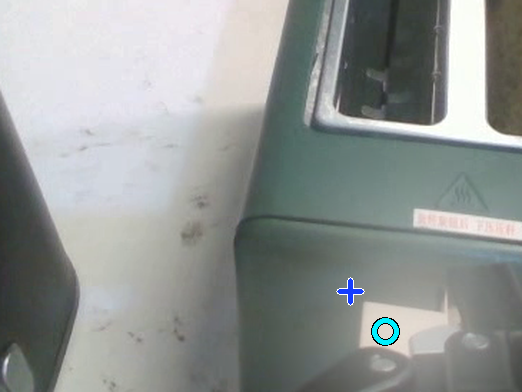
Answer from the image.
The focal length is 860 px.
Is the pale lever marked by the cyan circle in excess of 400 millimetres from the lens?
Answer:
No.
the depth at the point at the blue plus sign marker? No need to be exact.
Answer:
Around 247 millimetres.
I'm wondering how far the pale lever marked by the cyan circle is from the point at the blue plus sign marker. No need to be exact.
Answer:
Around 23 millimetres.
